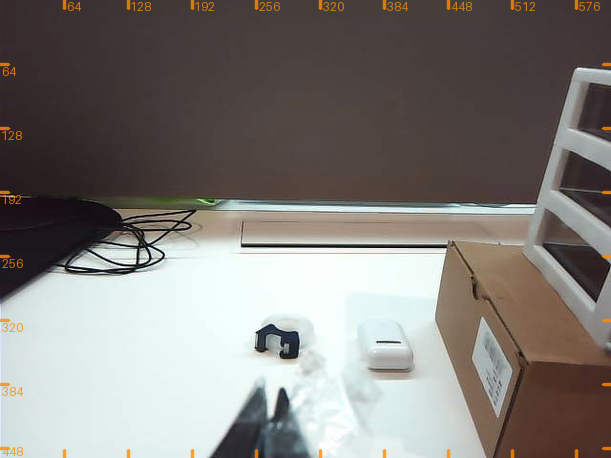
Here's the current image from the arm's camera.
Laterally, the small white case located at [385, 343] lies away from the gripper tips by 2.7 in right.
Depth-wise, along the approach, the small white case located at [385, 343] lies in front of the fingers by 8.2 in.
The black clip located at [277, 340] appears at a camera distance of 15.2 in.
